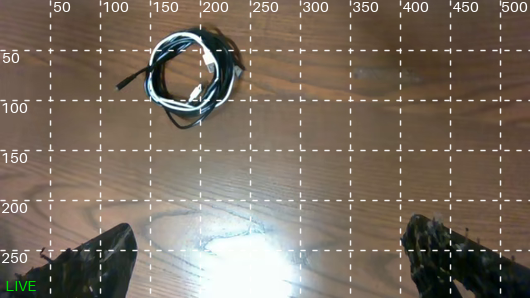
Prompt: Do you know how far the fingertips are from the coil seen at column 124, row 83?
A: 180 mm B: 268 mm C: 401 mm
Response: C

